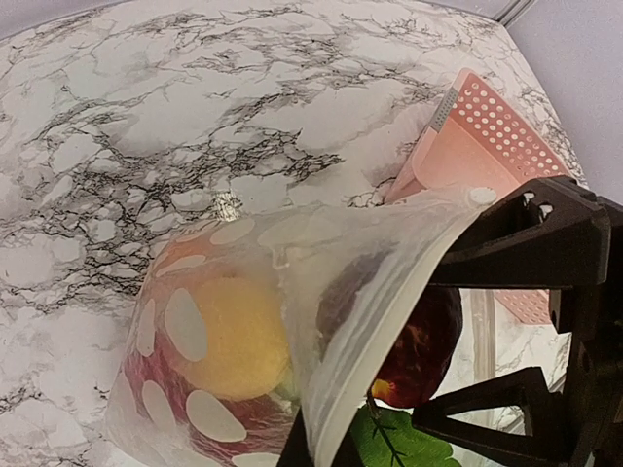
**Question:** Determine the distance from pixel (547, 215) to pixel (534, 15). Measure in inches.
**Answer:** 31.7 inches.

**Question:** Estimate the camera's range to pixel (547, 215). Measure in inches.
**Answer:** 3.4 inches.

**Question:** Calculate the distance from pixel (291, 29) to pixel (133, 233). Measure in inches.
**Answer:** 12.9 inches.

**Question:** i need the depth for pixel (534, 15)
Measure in inches.
**Answer:** 20.7 inches.

**Question:** Is pixel (76, 338) in excess of 18 inches from the lens? Answer yes or no.
**Answer:** No.

